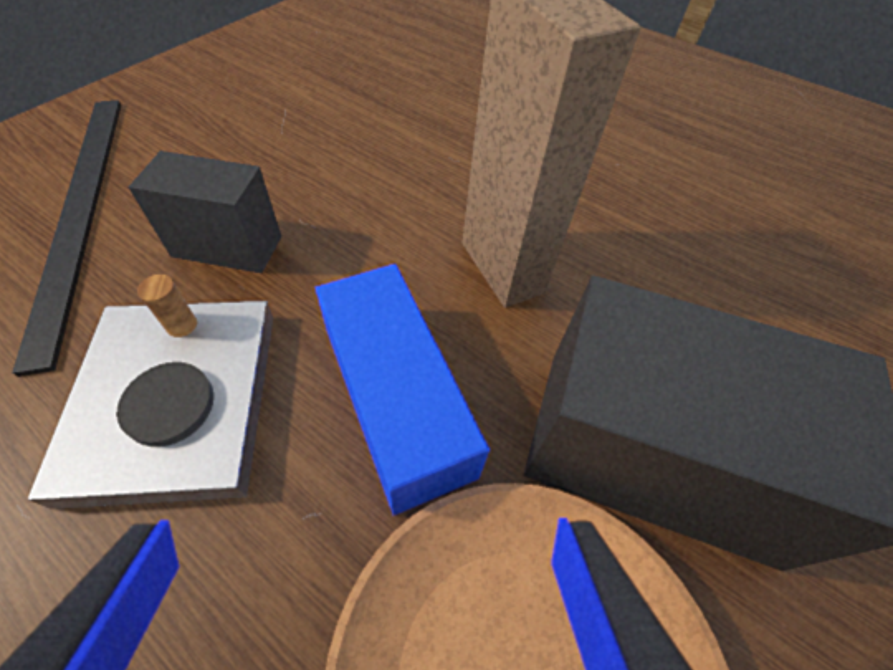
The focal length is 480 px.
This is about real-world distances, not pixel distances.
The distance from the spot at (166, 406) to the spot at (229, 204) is 4.8 in.
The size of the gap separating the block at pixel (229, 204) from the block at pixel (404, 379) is 2.8 in.
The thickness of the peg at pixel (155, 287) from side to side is 0.7 in.
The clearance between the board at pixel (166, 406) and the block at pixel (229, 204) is 1.5 in.
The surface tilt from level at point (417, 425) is 0 degrees.
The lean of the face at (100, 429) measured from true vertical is 90 degrees.
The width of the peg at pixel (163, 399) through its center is 1.8 in.
